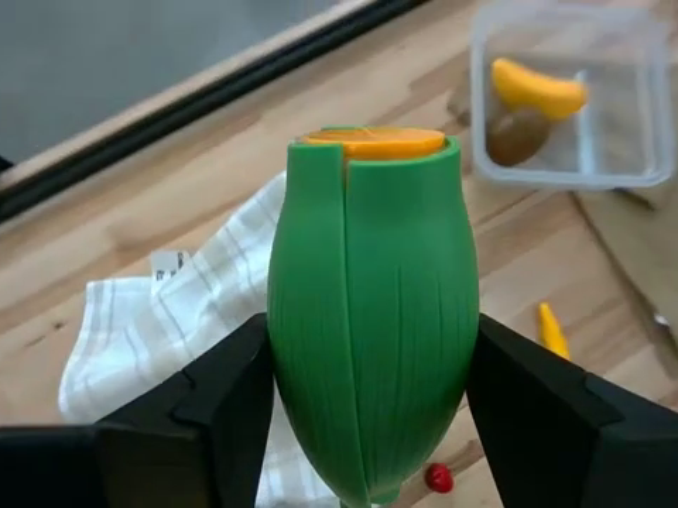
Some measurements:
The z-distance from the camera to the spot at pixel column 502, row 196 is 17.8 in.
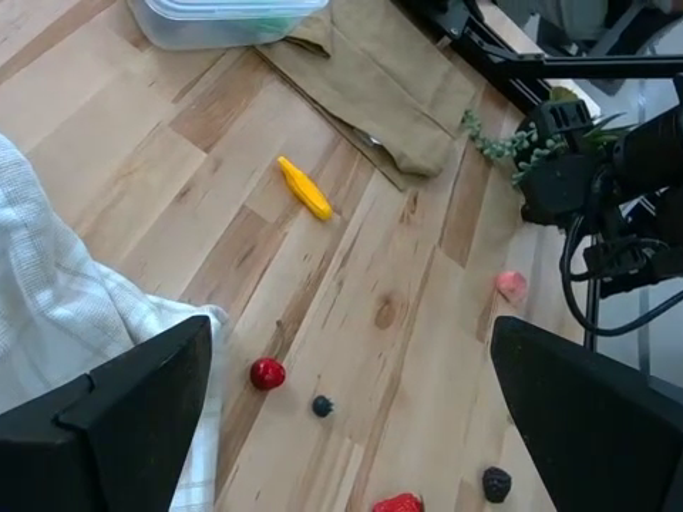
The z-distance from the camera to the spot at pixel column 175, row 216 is 13.1 in.
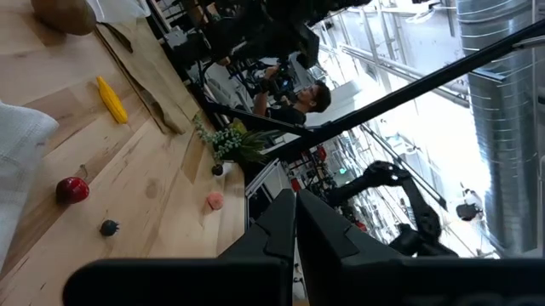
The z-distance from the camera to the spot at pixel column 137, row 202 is 13.0 in.
